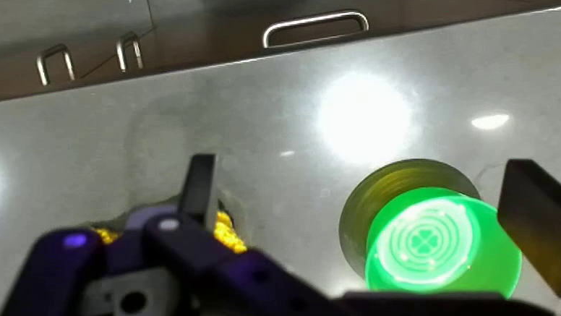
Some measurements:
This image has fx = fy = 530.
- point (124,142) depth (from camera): 16.3 in
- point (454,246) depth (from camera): 17.7 in
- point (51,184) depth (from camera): 16.5 in
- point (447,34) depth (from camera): 15.9 in
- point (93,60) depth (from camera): 50.9 in
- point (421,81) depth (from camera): 16.3 in
